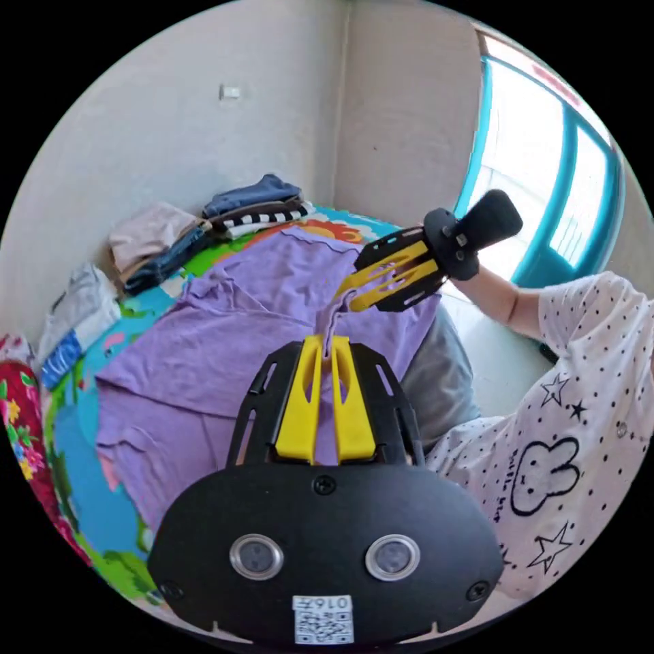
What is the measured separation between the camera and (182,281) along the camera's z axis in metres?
0.55

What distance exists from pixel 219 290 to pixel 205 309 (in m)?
0.07

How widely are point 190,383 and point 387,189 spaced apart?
211.7 cm

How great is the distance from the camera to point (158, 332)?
1.207 ft

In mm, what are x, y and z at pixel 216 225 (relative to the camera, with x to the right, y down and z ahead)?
(-490, -471, 675)

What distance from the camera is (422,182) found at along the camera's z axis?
1.30m

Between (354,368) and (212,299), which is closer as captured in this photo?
(354,368)

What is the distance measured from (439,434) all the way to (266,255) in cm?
81.6

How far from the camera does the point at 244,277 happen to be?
533 millimetres

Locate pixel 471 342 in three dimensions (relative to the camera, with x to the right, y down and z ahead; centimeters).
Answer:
(137.8, 8.0, 155.6)

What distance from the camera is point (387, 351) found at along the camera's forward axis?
407 mm

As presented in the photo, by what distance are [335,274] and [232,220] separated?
562 mm

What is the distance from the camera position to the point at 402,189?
1.44m

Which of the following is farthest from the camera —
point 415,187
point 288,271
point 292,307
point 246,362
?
point 415,187

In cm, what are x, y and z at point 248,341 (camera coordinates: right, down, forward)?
(-16.6, 1.6, 37.9)

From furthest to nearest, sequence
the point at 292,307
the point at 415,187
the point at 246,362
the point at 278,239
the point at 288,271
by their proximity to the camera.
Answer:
the point at 415,187 → the point at 278,239 → the point at 288,271 → the point at 292,307 → the point at 246,362

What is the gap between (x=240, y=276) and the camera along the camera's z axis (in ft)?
1.76

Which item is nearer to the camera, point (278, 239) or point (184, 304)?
point (184, 304)

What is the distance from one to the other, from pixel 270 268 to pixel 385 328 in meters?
0.39

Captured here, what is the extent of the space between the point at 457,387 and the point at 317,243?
0.68 meters

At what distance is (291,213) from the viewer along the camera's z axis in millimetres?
834

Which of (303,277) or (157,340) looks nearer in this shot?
(157,340)

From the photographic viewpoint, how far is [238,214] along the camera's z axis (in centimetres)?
70.2
